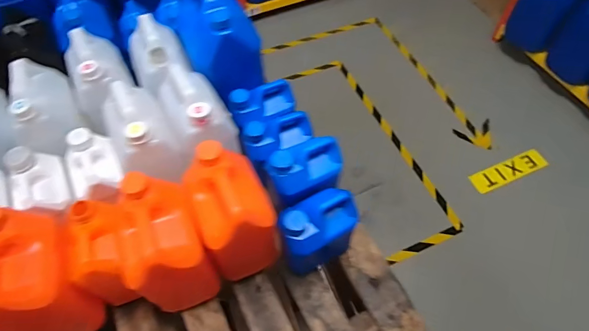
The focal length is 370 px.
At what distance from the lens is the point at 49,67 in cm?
86.7

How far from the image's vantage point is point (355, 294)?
0.822 m

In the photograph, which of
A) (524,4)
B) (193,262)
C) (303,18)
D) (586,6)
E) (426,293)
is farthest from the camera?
(303,18)

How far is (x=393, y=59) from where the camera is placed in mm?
2124

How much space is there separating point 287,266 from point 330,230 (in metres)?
0.176

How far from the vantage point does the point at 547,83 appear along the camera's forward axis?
203.3cm

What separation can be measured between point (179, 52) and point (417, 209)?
1.212m

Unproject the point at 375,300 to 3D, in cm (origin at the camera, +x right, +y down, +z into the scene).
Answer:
(17.9, 29.7, 80.8)

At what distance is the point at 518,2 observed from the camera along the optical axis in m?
2.019

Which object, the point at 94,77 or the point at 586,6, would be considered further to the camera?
the point at 586,6

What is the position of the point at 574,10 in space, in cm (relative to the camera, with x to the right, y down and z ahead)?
(133.4, -74.1, 174.9)

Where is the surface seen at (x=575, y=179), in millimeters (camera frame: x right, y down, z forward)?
(1519, 75, 1983)

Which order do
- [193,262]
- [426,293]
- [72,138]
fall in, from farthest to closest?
[426,293] > [72,138] > [193,262]

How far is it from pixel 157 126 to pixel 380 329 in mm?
642

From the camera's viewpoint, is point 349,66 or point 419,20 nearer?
point 349,66

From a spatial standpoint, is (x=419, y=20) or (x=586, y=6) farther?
(x=419, y=20)

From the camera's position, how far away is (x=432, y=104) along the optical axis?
79.20 inches

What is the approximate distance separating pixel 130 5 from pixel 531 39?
202.3cm

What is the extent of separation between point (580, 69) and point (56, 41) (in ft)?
7.303

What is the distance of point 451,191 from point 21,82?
1900 millimetres

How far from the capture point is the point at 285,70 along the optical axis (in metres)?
2.205

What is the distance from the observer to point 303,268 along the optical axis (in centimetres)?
83.4

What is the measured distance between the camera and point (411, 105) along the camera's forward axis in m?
2.076
